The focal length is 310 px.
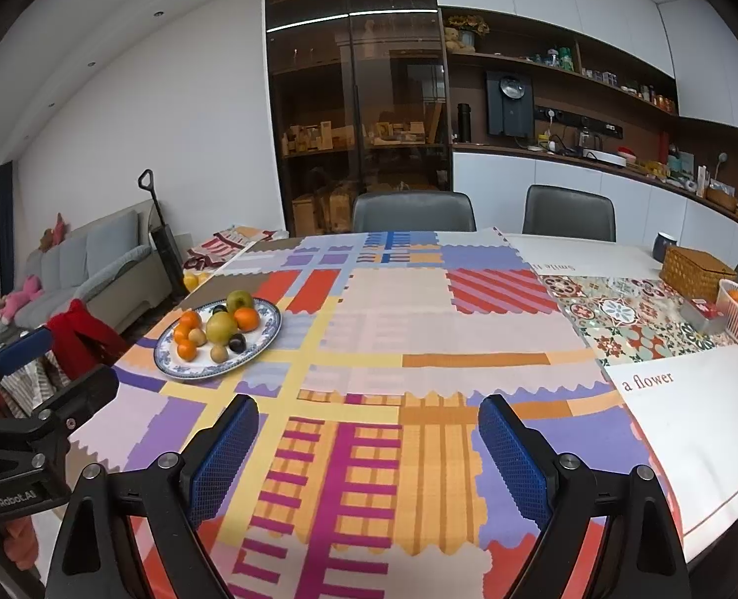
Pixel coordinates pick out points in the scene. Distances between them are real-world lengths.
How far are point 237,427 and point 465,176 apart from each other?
52.52 inches

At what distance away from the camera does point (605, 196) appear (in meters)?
1.11

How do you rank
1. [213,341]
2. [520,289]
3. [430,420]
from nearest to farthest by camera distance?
[430,420]
[213,341]
[520,289]

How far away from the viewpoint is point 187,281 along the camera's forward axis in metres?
1.34

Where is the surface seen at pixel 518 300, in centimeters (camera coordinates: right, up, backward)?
(25.4, -0.1, -47.7)

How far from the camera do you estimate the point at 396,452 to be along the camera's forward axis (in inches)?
10.08

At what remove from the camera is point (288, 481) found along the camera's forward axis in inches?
9.10

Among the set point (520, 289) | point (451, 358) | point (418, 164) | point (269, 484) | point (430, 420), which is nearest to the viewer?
point (269, 484)

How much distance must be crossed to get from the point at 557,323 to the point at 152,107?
8.423 feet

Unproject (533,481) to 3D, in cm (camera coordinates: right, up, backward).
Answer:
(4.6, -5.0, -6.4)

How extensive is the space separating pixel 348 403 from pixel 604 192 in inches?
61.34

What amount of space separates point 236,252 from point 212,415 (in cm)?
139.9

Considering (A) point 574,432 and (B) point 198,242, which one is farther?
(B) point 198,242

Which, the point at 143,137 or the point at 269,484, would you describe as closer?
the point at 269,484

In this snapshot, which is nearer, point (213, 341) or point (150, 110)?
point (213, 341)

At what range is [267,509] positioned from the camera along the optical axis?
8.04 inches

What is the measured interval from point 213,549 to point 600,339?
0.54m

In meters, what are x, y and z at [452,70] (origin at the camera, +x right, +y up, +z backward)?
(0.458, 1.270, -1.290)

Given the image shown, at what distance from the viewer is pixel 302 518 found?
7.82 inches

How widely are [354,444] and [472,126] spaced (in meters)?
1.71

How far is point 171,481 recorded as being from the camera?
0.06m

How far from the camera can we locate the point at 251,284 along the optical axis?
0.61 meters

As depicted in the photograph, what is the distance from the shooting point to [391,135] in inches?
54.96
